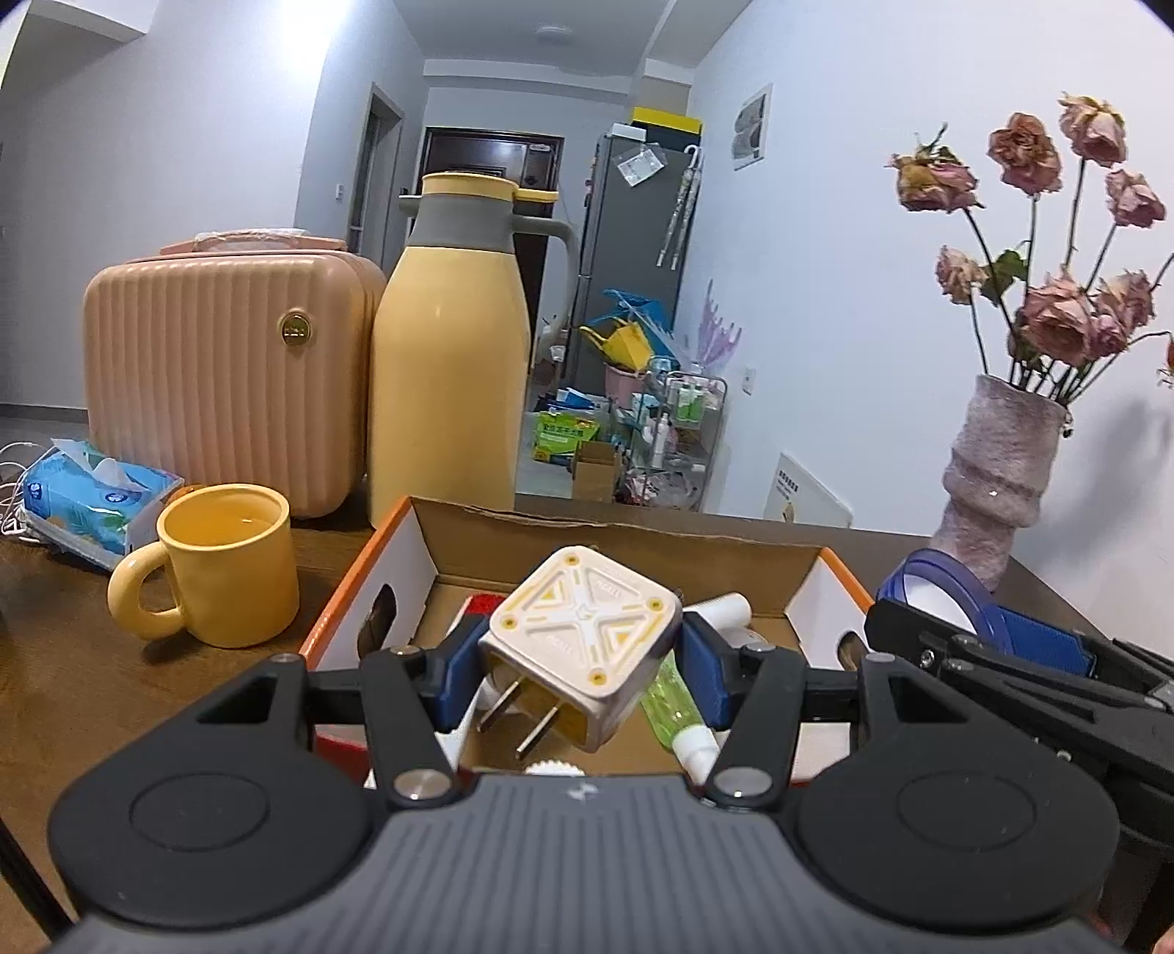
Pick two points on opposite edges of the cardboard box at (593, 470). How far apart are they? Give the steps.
Real size: about 17.8 cm
Edge pixels: (573, 468), (618, 473)
Apparent size = sqrt((618 - 573)^2 + (473 - 468)^2) = 45 px
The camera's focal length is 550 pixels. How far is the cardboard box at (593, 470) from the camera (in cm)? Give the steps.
Depth = focal length * real size / apparent size = 550 * 17.8 / 45 = 217.6 cm
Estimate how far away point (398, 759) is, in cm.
6.5
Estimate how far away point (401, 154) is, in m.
3.449
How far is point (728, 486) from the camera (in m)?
1.928
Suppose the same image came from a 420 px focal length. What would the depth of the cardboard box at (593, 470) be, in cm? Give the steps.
Depth = focal length * real size / apparent size = 420 * 17.8 / 45 = 166.1 cm
